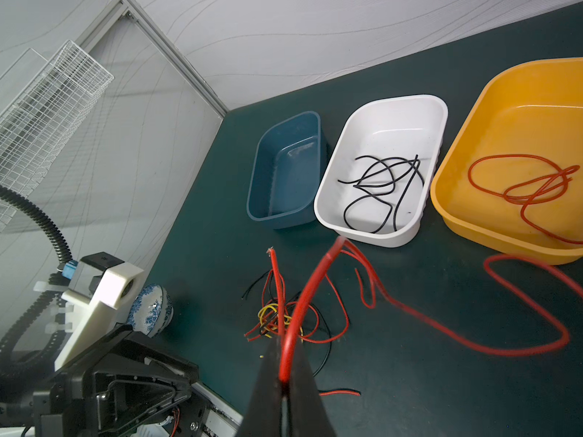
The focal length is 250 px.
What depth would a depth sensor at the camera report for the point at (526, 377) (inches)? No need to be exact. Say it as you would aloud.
Ten inches
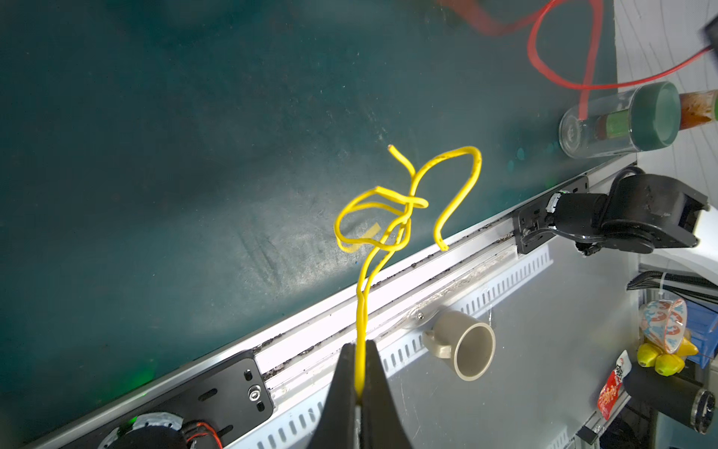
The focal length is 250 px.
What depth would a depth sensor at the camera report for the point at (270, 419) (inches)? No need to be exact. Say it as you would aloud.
Ten inches
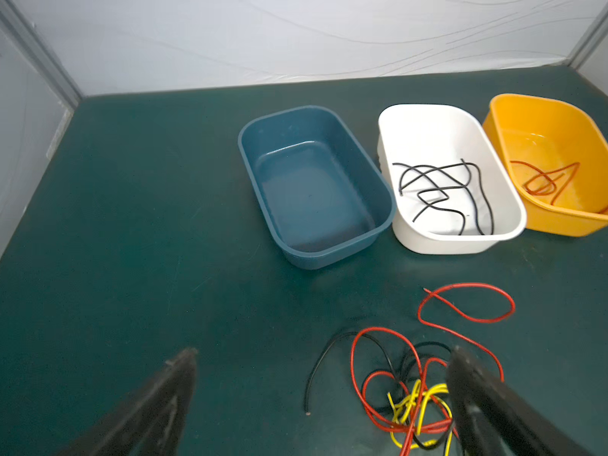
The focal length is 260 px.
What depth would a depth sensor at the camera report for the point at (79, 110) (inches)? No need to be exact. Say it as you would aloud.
Twenty-one inches
